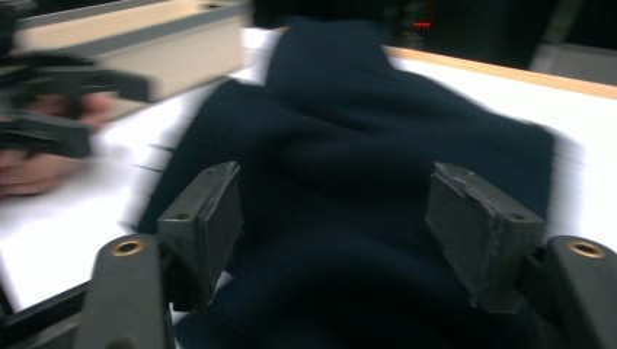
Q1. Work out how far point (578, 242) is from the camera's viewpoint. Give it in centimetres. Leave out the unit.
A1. 6.6

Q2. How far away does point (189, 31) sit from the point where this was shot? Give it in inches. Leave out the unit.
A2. 15.0

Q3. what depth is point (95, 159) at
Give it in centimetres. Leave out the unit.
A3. 30.7

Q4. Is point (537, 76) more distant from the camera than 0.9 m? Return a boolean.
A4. False

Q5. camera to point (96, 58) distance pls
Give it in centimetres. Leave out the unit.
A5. 32.0

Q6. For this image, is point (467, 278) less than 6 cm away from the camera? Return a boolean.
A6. False

